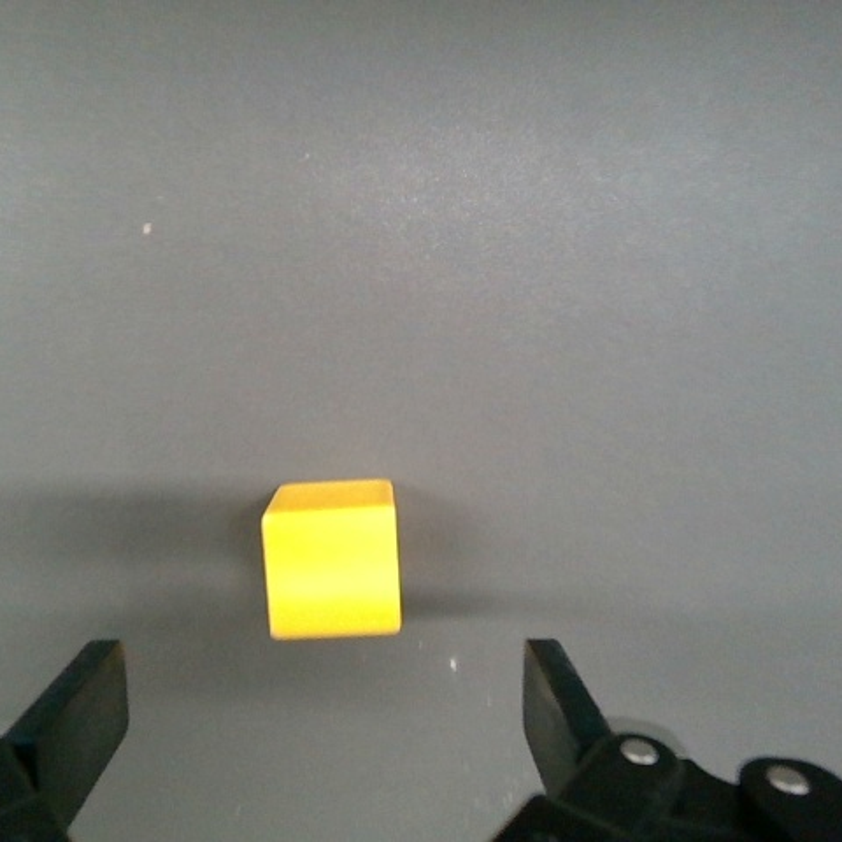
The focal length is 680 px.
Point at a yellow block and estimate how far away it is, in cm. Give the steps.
Position in the image: (328, 534)
Endpoints: (265, 563), (397, 555)
Apparent size = √((397 − 265)² + (563 − 555)²) = 132 px
Physical size ≈ 4.7 cm
Distance from the camera = focal length × physical size ÷ apparent size = 680 × 4.7 ÷ 132 = 24.2 cm
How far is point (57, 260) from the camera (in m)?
0.287
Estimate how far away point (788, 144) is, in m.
0.280
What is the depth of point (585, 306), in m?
0.288
